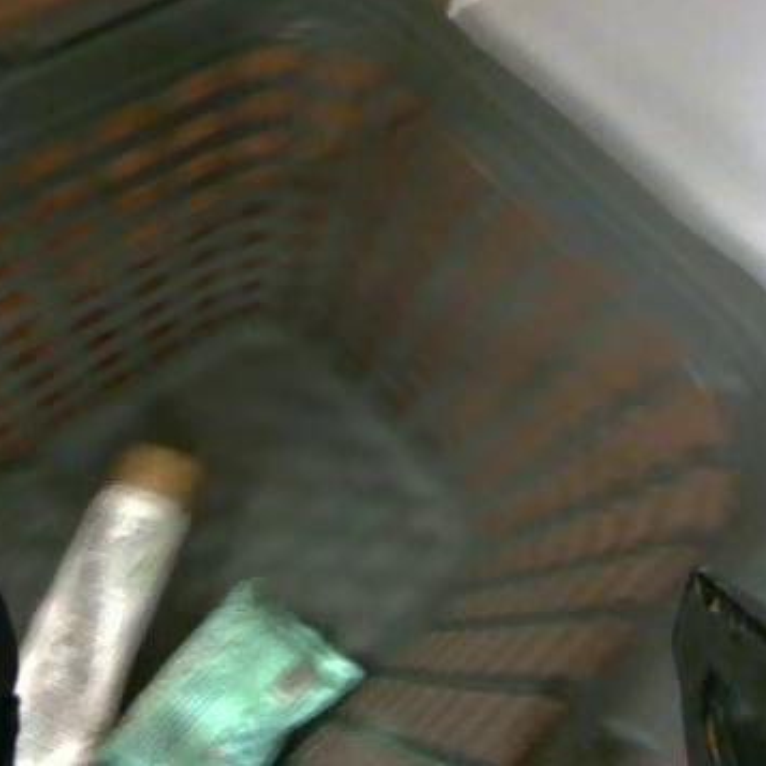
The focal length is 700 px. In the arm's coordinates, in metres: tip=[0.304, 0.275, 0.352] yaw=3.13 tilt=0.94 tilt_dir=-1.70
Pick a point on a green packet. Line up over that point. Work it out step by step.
Green packet: pixel (254, 681)
Spot straight below the gripper: (240, 707)
Offset right in the picture ≈ 0.006 m
Offset up in the picture ≈ 0.013 m
Picture right, in the arm's axes = (cos(yaw), sin(yaw)) = (cos(3.13), sin(3.13)) = (-1.000, 0.012)
Picture up, in the arm's axes = (-sin(yaw), cos(yaw)) = (-0.012, -1.000)
Move = offset right × picture right + offset up × picture up = 0.006 × (-1.000, 0.012) + 0.013 × (-0.012, -1.000) = (-0.006, -0.013) m
Target = tip + move = (0.304, 0.275) + (-0.006, -0.013) = (0.298, 0.262) m
Length of the move = √((-0.006)² + (-0.013)²) = 0.014 m
Lined up already (within 0.02 m)? 0.014 < 0.02, so yes
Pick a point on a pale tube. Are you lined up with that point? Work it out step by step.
Pale tube: pixel (106, 606)
Spot straight below the gripper: (240, 707)
Offset right in the picture ≈ -0.069 m
Offset up in the picture ≈ 0.044 m
Picture right, in the arm's axes = (cos(yaw), sin(yaw)) = (cos(3.13), sin(3.13)) = (-1.000, 0.012)
Picture up, in the arm's axes = (-sin(yaw), cos(yaw)) = (-0.012, -1.000)
Move = offset right × picture right + offset up × picture up = -0.069 × (-1.000, 0.012) + 0.044 × (-0.012, -1.000) = (0.068, -0.045) m
Target = tip + move = (0.304, 0.275) + (0.068, -0.045) = (0.372, 0.230) m
Length of the move = √(0.068² + (-0.045)²) = 0.082 m
Lined up (within 0.02 m)? 0.082 ≥ 0.02, so no
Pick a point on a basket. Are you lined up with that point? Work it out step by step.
Basket: pixel (503, 316)
Spot straight below the gripper: (240, 707)
Offset right in the picture ≈ 0.107 m
Offset up in the picture ≈ 0.163 m
Picture right, in the arm's axes = (cos(yaw), sin(yaw)) = (cos(3.13), sin(3.13)) = (-1.000, 0.012)
Picture up, in the arm's axes = (-sin(yaw), cos(yaw)) = (-0.012, -1.000)
Move = offset right × picture right + offset up × picture up = 0.107 × (-1.000, 0.012) + 0.163 × (-0.012, -1.000) = (-0.109, -0.162) m
Target = tip + move = (0.304, 0.275) + (-0.109, -0.162) = (0.195, 0.113) m
Length of the move = √((-0.109)² + (-0.162)²) = 0.195 m
Lined up (within 0.02 m)? 0.195 ≥ 0.02, so no
